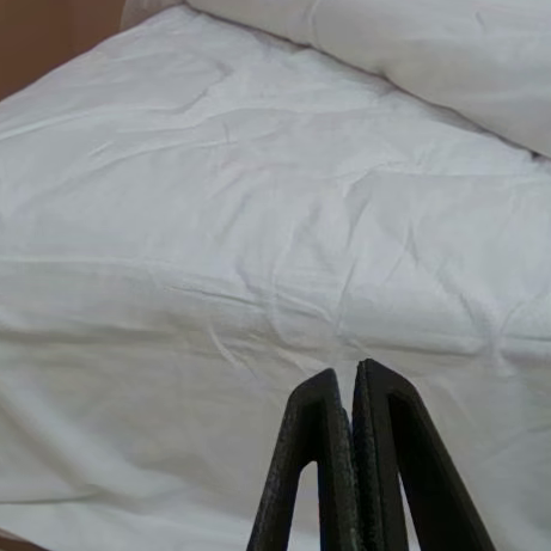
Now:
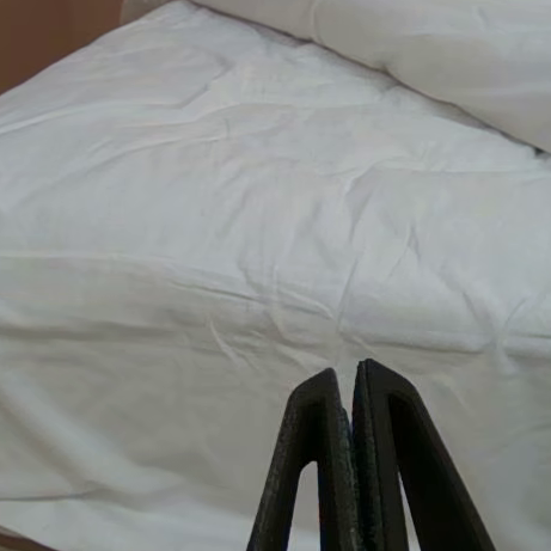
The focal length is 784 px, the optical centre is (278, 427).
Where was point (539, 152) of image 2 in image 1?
[536, 156]
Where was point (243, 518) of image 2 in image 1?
[242, 519]
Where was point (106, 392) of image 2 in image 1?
[106, 395]
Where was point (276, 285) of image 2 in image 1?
[274, 288]
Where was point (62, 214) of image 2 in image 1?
[62, 219]
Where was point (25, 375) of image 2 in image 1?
[25, 379]
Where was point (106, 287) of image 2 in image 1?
[106, 291]
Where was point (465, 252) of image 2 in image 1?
[462, 255]
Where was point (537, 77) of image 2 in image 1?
[533, 81]
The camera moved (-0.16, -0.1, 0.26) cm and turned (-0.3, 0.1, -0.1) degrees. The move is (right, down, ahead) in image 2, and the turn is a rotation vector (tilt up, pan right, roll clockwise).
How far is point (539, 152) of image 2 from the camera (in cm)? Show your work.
Match in image 1: (536, 156)
Lens distortion: small
Corrected for the turn = (536, 156) rotated by (0.3, -0.1, 0.1) degrees = (535, 152)
Parallax in x = 535 - 539 = -4 px, too small to triangulate
Depth ≈ 65.5 cm
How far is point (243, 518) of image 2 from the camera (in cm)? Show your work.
Match in image 1: (242, 519)
Lens distortion: small
Corrected for the turn = (242, 519) rotated by (0.3, -0.1, 0.1) degrees = (240, 515)
Parallax in x = 240 - 243 = -3 px, too small to triangulate
Depth ≈ 60.6 cm
